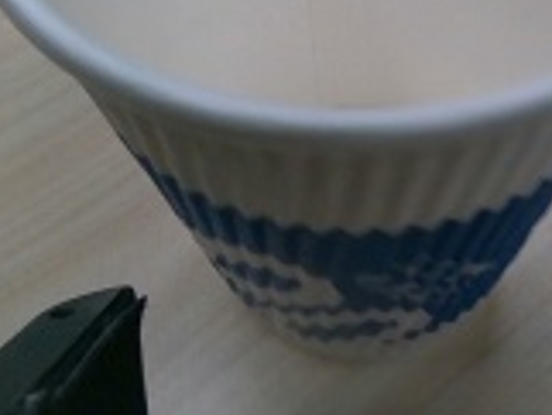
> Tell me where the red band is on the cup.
The cup's band is blue, not red.
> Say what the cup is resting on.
a pale wood-look surface
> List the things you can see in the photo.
A ribbed white and blue cup, a pale wood-look surface and a dark gripper finger.
> Are the camera and point column 512, row 399 more than 6 cm apart? (yes/no)
yes
> Distance of the single cup located at column 354, row 128 from the lens?
Somewhere near 5.8 cm.
